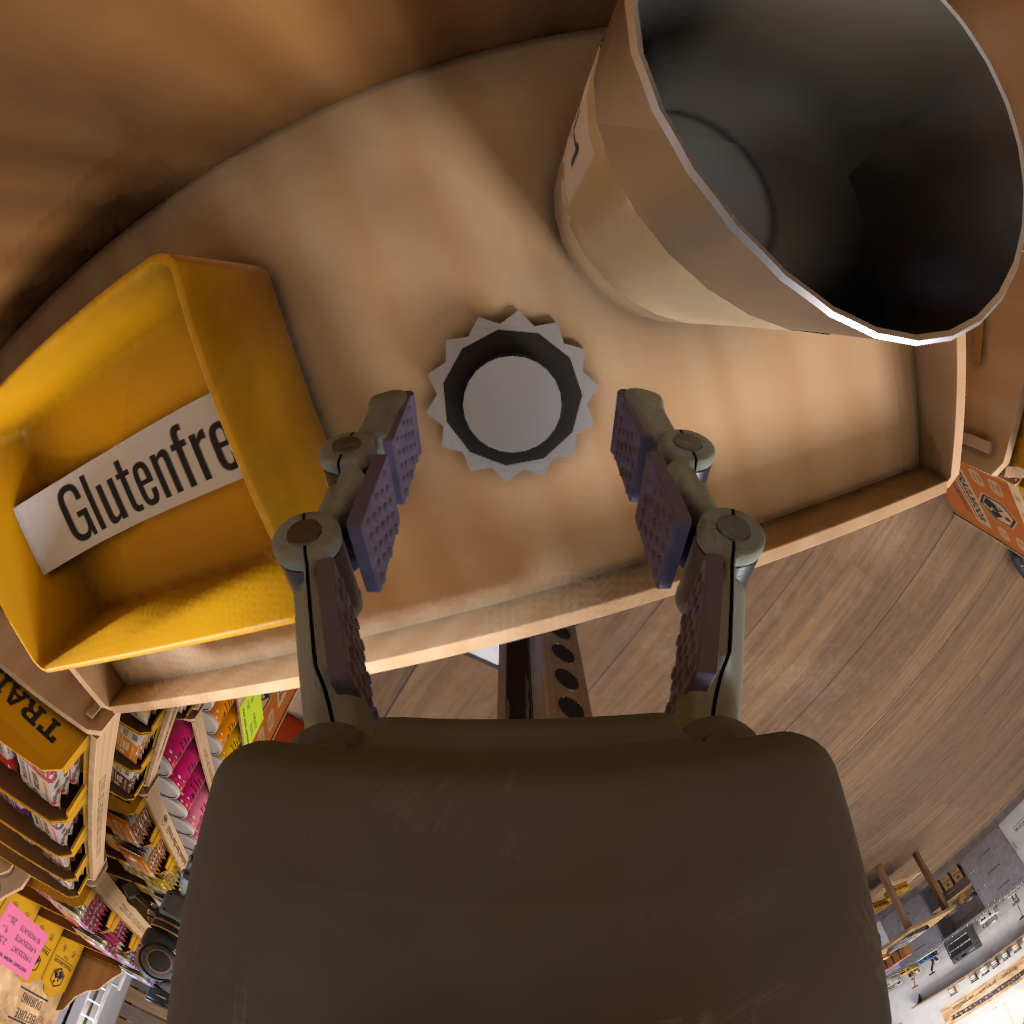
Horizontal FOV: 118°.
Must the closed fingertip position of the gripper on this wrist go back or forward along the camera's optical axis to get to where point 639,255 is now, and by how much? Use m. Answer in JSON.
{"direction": "back", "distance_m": 0.035}

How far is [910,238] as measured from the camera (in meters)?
0.09

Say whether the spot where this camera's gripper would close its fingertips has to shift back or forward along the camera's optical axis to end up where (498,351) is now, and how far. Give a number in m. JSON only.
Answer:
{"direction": "forward", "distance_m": 0.049}

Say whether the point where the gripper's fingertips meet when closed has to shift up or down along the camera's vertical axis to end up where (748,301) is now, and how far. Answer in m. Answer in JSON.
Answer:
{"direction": "up", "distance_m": 0.023}

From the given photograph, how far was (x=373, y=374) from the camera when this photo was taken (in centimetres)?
19.3

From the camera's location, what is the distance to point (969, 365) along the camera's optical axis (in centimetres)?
19.7

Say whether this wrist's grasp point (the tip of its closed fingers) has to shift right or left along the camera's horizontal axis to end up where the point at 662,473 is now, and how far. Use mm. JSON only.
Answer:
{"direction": "right", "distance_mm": 33}

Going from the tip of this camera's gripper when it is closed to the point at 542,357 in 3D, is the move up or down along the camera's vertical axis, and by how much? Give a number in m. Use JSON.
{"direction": "up", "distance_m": 0.042}

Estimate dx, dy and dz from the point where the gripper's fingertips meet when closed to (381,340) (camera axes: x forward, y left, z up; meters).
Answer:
(0.049, 0.054, 0.051)

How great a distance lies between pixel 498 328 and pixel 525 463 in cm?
5.6

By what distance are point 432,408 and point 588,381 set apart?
63mm

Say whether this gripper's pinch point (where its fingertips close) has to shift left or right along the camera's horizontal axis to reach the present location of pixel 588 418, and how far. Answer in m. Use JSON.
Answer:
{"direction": "right", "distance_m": 0.030}

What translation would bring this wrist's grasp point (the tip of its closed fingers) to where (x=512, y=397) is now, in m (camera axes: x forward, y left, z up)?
(0.039, 0.001, 0.023)

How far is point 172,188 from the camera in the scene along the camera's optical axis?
15.2 cm

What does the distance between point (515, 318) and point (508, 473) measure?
0.208 feet

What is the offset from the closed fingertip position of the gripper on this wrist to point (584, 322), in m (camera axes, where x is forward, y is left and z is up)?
(0.048, -0.027, 0.057)

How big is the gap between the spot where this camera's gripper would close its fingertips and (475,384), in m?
0.05

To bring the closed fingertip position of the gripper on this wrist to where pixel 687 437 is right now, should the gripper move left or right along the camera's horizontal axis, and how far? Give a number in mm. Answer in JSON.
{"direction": "right", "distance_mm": 43}

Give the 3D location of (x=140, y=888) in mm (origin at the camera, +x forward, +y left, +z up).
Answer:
(724, 909, -921)

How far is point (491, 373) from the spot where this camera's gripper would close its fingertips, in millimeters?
49
